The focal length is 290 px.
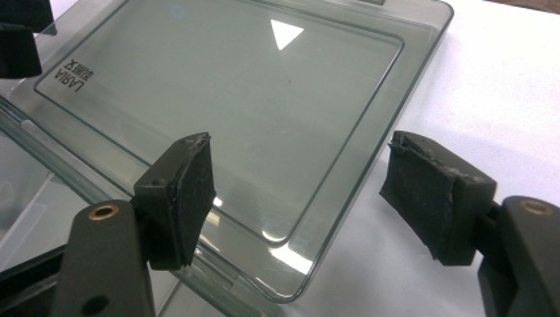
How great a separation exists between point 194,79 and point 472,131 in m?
0.137

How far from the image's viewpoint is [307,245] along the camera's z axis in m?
0.117

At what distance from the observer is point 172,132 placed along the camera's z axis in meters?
0.152

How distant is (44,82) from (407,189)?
238 millimetres

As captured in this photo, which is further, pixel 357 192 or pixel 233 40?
pixel 233 40

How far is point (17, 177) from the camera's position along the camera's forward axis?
0.463ft

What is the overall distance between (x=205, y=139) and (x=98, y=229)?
0.042 metres

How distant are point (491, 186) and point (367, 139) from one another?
0.062 metres

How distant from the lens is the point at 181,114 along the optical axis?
155 mm

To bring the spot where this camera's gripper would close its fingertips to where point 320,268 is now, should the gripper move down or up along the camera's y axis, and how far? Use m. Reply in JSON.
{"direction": "down", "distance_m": 0.037}

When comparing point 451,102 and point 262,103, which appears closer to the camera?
point 451,102

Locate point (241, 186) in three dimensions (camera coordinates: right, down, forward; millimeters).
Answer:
(-18, 13, 132)

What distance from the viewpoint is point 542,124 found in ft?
0.354

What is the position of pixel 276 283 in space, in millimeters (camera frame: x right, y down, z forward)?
(-1, 50, 115)

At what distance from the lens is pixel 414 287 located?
0.102 metres

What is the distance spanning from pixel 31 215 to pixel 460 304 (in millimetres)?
204

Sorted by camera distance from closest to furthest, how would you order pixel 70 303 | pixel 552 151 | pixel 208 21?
pixel 70 303, pixel 552 151, pixel 208 21

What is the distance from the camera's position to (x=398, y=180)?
8.8 centimetres

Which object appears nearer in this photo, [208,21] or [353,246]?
[353,246]

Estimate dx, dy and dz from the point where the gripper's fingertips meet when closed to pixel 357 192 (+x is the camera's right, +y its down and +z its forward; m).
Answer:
(0.023, 0.007, 0.006)

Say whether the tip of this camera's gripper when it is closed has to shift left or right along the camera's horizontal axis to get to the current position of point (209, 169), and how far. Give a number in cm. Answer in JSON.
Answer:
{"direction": "left", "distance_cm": 3.3}

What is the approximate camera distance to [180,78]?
164mm

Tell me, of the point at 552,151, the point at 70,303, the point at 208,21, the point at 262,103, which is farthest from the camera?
the point at 208,21

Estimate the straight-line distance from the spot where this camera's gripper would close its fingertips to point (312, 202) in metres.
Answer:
0.016

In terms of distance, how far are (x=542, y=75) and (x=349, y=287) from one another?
0.371ft

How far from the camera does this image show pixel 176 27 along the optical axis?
179 millimetres

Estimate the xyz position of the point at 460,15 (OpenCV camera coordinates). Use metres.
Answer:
(0.083, -0.066, 0.131)
